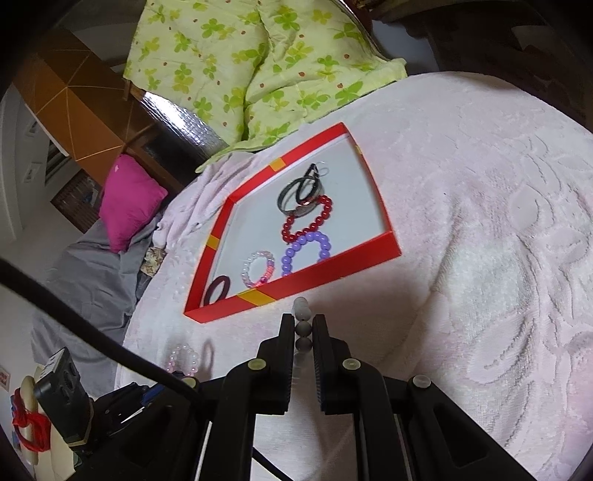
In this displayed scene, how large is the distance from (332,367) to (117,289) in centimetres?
93.3

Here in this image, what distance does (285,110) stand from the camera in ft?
2.097

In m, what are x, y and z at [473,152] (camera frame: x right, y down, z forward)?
(0.184, -0.115, 0.169)

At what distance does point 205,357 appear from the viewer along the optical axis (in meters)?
0.240

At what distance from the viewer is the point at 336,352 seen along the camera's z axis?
8.8 cm

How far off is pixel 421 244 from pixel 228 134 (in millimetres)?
892

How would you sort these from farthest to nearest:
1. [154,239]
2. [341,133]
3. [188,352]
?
[154,239]
[341,133]
[188,352]

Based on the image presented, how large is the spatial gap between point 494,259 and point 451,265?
0.035 meters

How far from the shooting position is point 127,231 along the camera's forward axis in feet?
2.437

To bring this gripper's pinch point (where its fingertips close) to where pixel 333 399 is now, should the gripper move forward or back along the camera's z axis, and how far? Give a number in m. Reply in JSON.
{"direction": "back", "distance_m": 0.063}

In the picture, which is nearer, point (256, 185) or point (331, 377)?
point (331, 377)

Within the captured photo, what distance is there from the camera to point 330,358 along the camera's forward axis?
0.082m

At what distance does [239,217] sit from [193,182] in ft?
1.863

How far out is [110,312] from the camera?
24.01 inches

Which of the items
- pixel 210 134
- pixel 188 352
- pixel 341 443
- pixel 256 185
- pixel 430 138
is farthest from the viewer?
pixel 210 134

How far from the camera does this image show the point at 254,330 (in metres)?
0.214

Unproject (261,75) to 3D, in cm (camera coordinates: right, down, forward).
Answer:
(-14.5, -68.6, 62.4)

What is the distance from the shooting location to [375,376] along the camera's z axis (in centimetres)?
7.0

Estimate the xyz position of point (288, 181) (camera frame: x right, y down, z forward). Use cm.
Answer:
(-1.9, -12.7, 34.6)

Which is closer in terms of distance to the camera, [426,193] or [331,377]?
[331,377]

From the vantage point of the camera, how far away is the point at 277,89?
63.3cm

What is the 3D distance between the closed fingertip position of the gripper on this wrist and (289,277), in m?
0.062

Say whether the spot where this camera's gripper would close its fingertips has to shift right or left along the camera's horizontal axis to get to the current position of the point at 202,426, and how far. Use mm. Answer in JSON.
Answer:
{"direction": "left", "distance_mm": 35}

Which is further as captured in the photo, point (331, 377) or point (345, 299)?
point (345, 299)

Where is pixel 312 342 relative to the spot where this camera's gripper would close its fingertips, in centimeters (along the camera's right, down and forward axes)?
(0.5, 0.3, -2.4)

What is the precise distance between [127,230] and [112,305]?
31.5cm

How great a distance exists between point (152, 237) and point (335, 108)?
0.762 meters
